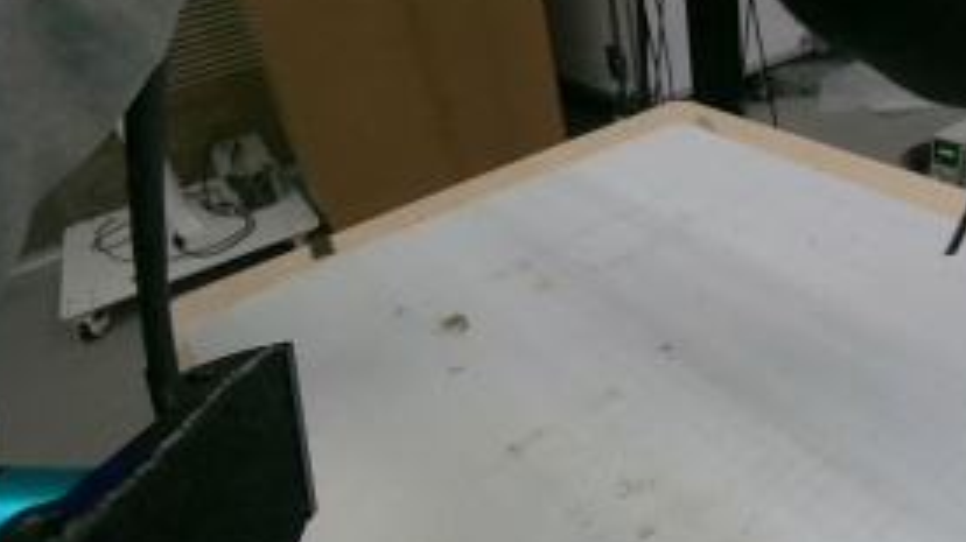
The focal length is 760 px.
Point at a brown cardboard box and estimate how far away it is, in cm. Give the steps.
Location: (390, 1)
Opposite edges: (271, 79), (544, 32)
Size in the image = sqrt((544 - 271)^2 + (79 - 32)^2) = 277 px
True size ≈ 79.2 cm
Depth = focal length * true size / size in the image = 760 * 79.2 / 277 = 217.3 cm
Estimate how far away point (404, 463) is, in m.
0.43
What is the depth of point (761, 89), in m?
3.02
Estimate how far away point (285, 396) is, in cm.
8.6
